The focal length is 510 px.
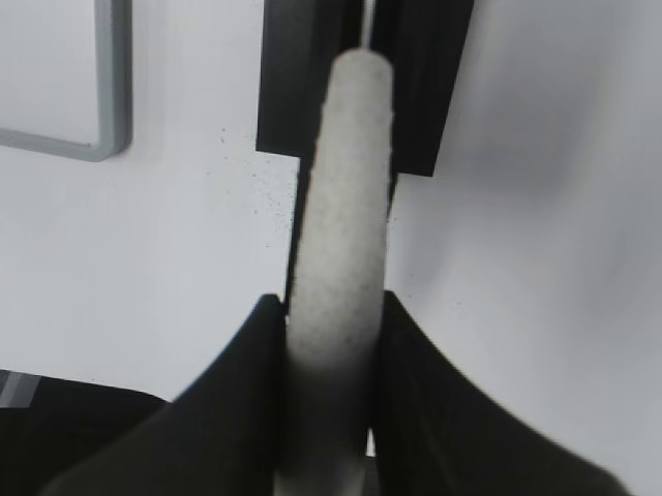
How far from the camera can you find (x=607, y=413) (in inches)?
11.45

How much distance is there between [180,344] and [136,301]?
0.115 ft

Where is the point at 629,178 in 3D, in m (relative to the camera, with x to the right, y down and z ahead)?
(0.130, -0.022, 0.225)

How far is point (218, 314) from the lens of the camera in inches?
10.69

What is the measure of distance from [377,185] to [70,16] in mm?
167

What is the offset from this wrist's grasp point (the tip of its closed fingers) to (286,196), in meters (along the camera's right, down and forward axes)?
(-0.021, -0.041, 0.116)

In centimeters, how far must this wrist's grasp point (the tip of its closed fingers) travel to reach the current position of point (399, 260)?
13.4

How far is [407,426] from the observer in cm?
7.4

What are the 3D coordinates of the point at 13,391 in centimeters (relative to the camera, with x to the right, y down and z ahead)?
(-19.5, 9.9, 31.2)

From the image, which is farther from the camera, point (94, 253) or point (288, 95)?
point (94, 253)

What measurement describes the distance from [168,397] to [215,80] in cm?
19.2

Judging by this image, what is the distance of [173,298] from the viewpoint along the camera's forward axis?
0.879 ft

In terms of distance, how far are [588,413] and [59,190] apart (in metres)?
0.305

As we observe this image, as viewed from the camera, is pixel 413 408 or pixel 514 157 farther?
pixel 514 157

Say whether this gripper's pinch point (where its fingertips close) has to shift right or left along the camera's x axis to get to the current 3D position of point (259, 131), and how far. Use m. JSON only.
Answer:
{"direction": "left", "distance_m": 0.031}

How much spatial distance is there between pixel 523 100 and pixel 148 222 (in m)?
0.180

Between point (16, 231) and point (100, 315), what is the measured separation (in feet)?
0.196

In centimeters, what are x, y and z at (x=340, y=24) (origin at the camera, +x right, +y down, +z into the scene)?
(0.3, -7.9, 19.6)

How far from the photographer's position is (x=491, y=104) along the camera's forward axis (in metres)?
0.213

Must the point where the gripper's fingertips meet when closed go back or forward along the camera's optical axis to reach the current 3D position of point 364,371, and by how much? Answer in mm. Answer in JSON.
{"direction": "back", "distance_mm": 26}

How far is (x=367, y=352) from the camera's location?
0.313 ft

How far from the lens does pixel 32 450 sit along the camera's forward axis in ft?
1.100

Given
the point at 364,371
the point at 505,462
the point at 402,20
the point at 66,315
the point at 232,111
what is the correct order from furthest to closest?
the point at 66,315 > the point at 232,111 > the point at 402,20 > the point at 364,371 > the point at 505,462

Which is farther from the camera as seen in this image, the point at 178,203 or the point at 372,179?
the point at 178,203

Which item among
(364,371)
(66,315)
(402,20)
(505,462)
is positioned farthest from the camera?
(66,315)

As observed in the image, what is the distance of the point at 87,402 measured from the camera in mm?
311

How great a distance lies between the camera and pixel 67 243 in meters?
0.255
